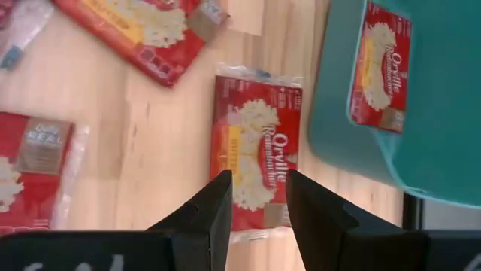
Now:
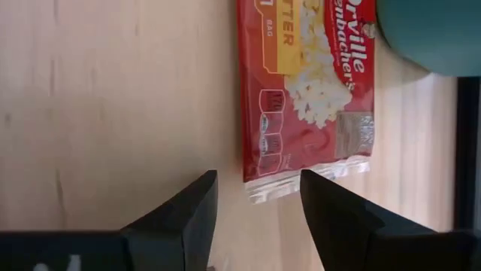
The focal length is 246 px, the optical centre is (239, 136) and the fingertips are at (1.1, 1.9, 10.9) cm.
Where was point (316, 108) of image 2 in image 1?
[249, 201]
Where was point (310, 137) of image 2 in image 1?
[246, 216]
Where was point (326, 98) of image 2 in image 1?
[256, 196]
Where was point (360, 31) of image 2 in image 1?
[284, 159]
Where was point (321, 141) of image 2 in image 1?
[254, 218]
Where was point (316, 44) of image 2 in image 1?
[250, 171]
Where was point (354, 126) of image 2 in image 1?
[277, 211]
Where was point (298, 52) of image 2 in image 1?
[238, 176]
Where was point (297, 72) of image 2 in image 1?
[237, 185]
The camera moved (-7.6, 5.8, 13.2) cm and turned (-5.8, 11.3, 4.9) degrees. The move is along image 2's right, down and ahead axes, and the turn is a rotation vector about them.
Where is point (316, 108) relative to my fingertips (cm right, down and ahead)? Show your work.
Same point in image 1: (249, 201)
Lens distortion: small
Without the rotation = (249, 201) rotated by (5.8, -11.3, -4.9) degrees = (205, 176)
Parallax in x = 205 - 316 = -111 px
Pixels from centre = 205 - 239 = -34 px
Depth = (focal length · move right - pixels from centre · move ahead) / parallax = (246 · (-7.6) - (-34) · 13.2) / (-111) = (-1869.6 - (-448.8)) / (-111) = -1420.8 / (-111) = 12.8 cm
Right of the camera = (x - centre x) · depth / focal length = (316 - 239) · 12.8 / 246 = 4.0 cm
Down from the camera = (y - centre y) · depth / focal length = (108 - 136) · 12.8 / 246 = -1.5 cm
From the fingertips = (right, down, depth) - fingertips = (4.0, -1.5, 12.8) - (1.1, 1.9, 10.9) = (2.9, -3.4, 1.9) cm
Is that point where the fingertips would close? no
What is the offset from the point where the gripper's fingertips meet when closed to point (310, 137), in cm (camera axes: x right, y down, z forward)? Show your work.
Same point in image 1: (246, 216)
Lens distortion: small
Without the rotation = (246, 216) rotated by (5.8, -11.3, -4.9) degrees = (203, 191)
Parallax in x = 203 - 310 = -107 px
Pixels from centre = 203 - 239 = -36 px
Depth = (focal length · move right - pixels from centre · move ahead) / parallax = (246 · (-7.6) - (-36) · 13.2) / (-107) = (-1869.6 - (-475.2)) / (-107) = -1394.4 / (-107) = 13.0 cm
Right of the camera = (x - centre x) · depth / focal length = (310 - 239) · 13.0 / 246 = 3.8 cm
Down from the camera = (y - centre y) · depth / focal length = (137 - 136) · 13.0 / 246 = 0.1 cm
From the fingertips = (right, down, depth) - fingertips = (3.8, 0.1, 13.0) - (1.1, 1.9, 10.9) = (2.7, -1.8, 2.1) cm
Is that point where the fingertips would close? no
